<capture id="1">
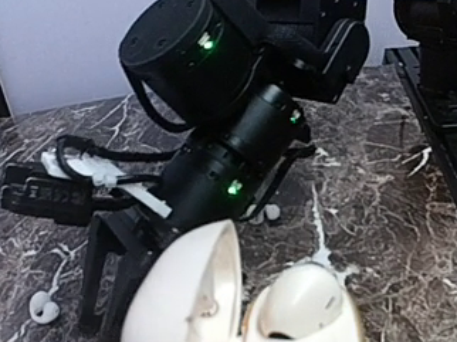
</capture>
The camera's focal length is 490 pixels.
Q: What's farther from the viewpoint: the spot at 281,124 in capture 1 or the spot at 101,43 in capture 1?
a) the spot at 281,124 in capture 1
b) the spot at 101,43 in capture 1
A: b
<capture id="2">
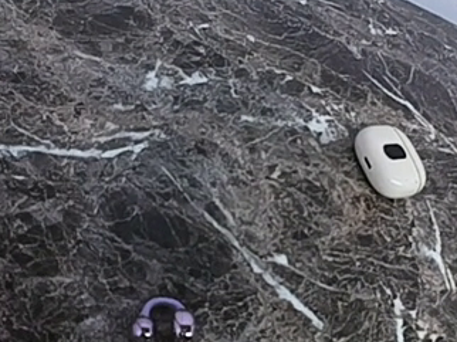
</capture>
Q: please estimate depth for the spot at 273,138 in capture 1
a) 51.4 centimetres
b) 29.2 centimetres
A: b
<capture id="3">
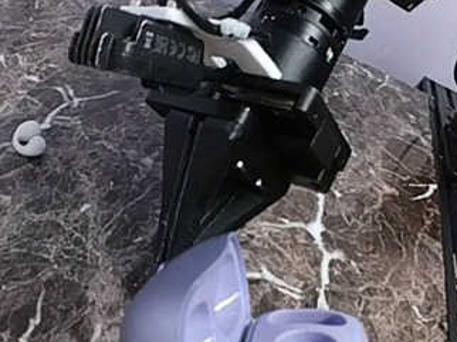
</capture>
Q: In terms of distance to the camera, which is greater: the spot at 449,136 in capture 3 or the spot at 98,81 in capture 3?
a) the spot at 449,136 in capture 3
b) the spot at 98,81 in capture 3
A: a
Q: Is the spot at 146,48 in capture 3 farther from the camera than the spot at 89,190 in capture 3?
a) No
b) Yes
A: a
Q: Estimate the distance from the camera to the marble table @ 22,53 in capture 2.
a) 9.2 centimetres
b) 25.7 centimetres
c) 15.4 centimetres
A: b
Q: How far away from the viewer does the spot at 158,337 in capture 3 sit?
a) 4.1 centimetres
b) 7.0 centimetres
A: b
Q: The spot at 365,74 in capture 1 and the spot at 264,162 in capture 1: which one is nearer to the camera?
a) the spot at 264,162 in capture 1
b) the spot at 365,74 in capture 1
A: a
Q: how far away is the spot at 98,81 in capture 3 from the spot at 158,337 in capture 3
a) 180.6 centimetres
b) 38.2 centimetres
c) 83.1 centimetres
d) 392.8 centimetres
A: b
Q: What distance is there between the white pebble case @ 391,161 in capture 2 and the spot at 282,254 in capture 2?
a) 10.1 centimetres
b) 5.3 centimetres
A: a
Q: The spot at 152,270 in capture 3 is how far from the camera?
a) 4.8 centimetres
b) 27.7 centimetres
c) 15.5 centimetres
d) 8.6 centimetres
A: b
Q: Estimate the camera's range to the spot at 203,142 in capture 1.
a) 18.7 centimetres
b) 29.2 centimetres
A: b
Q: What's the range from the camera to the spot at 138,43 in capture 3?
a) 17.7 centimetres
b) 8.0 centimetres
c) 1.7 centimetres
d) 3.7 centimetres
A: a
